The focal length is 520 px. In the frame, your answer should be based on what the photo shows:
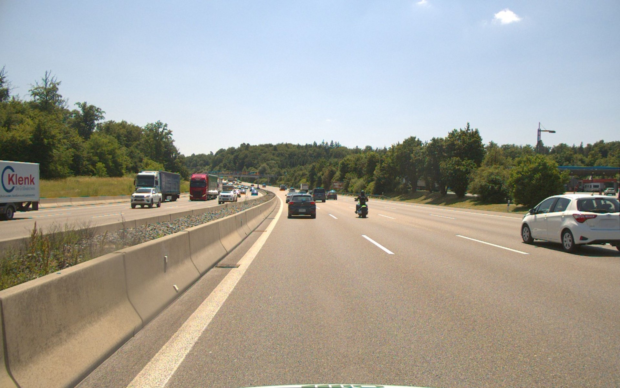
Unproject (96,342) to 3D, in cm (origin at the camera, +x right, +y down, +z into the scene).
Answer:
(-198, 130, 471)

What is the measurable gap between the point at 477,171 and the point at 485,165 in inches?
63.4

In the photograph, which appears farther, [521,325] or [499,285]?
[499,285]

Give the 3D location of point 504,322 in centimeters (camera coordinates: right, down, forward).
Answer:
(229, 150, 628)

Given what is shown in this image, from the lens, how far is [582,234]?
13.3m

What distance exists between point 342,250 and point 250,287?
581cm

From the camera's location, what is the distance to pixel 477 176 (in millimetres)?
66405

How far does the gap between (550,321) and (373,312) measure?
213 centimetres

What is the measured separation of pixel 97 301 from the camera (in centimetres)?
502

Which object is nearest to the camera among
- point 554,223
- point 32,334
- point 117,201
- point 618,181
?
point 32,334

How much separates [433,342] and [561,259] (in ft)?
27.1

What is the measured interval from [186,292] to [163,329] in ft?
7.16

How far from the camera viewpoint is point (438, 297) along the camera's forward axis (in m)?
7.83

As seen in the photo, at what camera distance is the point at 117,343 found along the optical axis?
197 inches

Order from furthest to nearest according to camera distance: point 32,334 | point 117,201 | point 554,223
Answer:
point 117,201 > point 554,223 > point 32,334

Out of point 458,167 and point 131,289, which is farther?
point 458,167

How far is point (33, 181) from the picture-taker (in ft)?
98.9

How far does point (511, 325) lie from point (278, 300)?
325 cm

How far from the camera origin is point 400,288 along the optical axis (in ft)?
27.9

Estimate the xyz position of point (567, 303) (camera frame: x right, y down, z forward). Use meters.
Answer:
(3.54, 1.51, 7.31)

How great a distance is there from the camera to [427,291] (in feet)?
27.0

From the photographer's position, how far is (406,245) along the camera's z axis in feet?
51.0

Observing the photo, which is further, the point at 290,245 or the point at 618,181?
the point at 618,181
